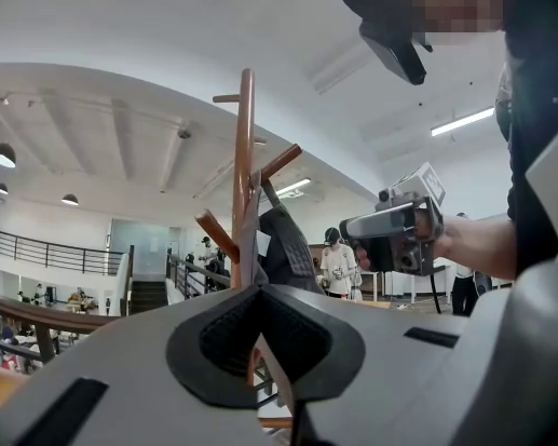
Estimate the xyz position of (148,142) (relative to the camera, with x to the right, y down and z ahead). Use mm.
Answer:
(-3005, -1832, 2789)

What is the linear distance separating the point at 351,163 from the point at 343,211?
8.822ft

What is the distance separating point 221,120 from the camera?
0.94m

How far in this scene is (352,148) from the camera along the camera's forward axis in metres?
2.10

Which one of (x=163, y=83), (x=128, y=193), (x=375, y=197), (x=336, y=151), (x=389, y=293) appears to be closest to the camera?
(x=163, y=83)

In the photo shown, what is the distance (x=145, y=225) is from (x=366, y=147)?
6881mm

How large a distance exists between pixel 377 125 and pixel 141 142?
5.12 metres

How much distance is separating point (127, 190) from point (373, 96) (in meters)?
6.98

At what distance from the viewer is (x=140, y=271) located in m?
4.53

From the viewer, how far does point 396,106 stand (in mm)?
2093

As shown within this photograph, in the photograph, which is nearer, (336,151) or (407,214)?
(407,214)

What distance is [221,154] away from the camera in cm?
337.9

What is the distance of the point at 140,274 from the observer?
14.821 feet

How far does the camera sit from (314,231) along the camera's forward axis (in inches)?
193.67

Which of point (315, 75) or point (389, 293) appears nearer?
point (315, 75)

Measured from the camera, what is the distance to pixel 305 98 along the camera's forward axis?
4.921ft

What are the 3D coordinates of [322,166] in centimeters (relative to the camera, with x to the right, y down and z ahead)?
(45.9, -57.9, 162.4)

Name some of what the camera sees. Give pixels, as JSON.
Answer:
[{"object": "wooden coat stand", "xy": [244, 178]}]
